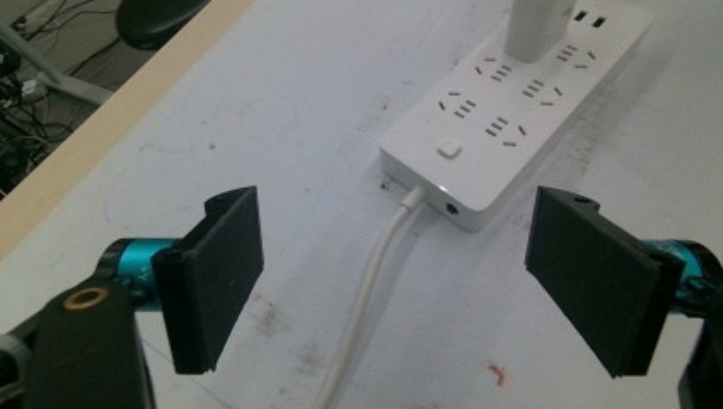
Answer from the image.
i need the depth for the point at column 481, row 152 -> 9.2 in
What's the camera's distance to the point at column 273, row 142? -> 12.1 in
What's the depth to the point at column 659, row 181? -> 9.3 in
